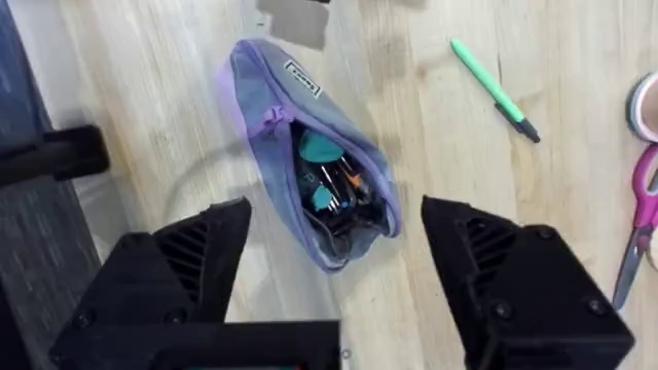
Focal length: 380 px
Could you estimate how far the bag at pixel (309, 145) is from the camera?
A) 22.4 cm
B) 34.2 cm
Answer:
B) 34.2 cm
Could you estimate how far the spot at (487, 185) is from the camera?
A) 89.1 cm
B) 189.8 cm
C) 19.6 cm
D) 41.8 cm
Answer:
D) 41.8 cm
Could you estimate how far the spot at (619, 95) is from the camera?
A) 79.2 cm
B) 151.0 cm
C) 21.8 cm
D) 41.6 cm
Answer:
D) 41.6 cm
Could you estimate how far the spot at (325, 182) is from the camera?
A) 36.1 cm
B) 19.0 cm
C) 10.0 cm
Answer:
A) 36.1 cm
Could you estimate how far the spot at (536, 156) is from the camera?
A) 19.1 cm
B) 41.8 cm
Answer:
B) 41.8 cm
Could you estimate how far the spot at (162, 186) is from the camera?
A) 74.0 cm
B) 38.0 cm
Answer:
B) 38.0 cm
